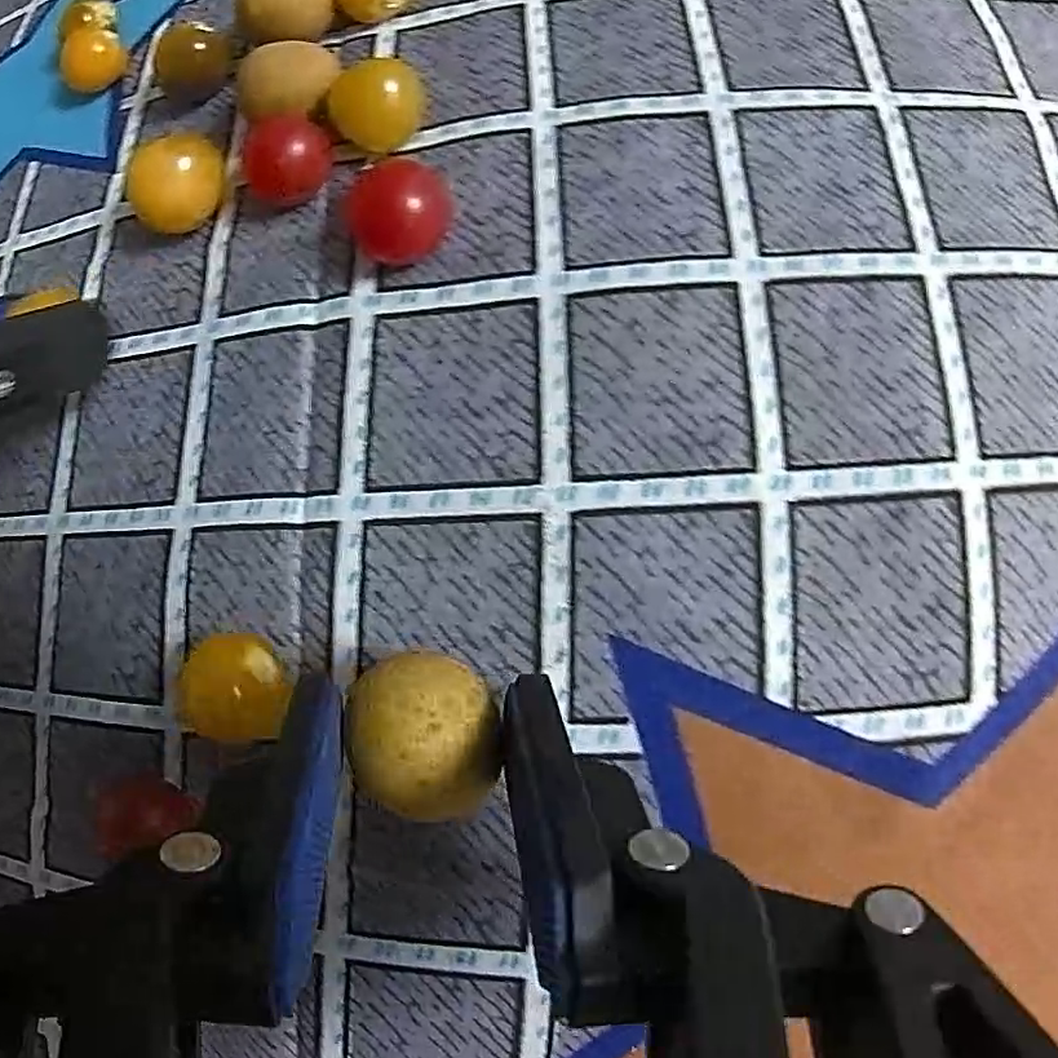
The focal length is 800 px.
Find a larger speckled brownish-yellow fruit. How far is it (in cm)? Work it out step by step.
Position in the image: (420, 713)
Endpoints: (419, 650), (426, 820)
Size in pixels = √((426 - 419)² + (820 - 650)²) = 170 px
True size ≈ 2.6 cm
Depth = focal length × true size / size in pixels = 800 × 2.6 / 170 = 12.2 cm
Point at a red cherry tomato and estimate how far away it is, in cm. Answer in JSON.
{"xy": [398, 206], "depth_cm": 14.7}
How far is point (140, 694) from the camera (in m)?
0.158
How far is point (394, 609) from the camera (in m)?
0.146
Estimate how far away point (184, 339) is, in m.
0.175
